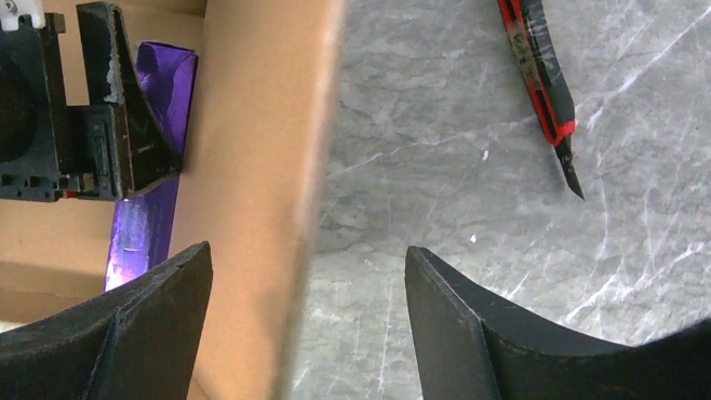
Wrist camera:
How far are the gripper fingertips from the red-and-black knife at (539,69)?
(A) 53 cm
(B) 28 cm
(B) 28 cm

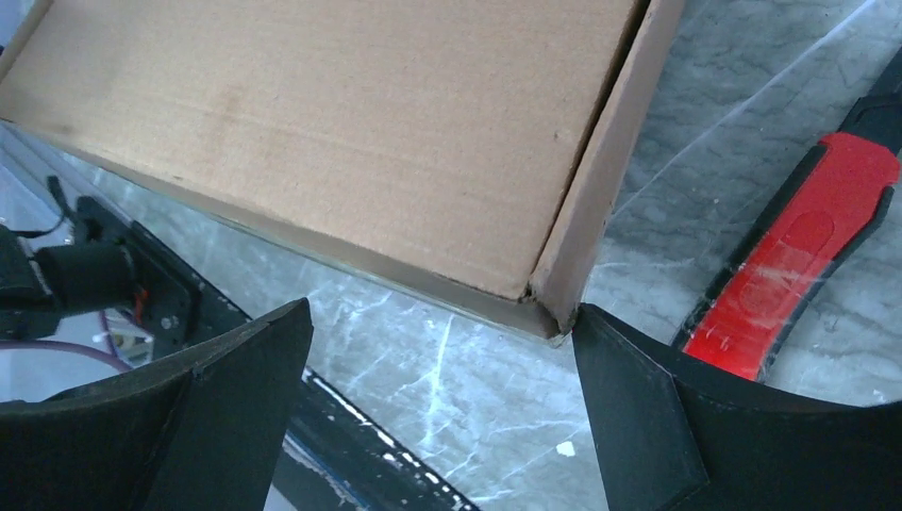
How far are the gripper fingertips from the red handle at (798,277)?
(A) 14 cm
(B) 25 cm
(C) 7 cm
(A) 14 cm

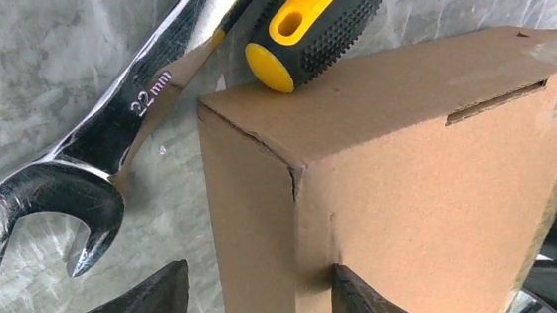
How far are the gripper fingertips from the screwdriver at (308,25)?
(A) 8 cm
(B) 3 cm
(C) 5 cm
(A) 8 cm

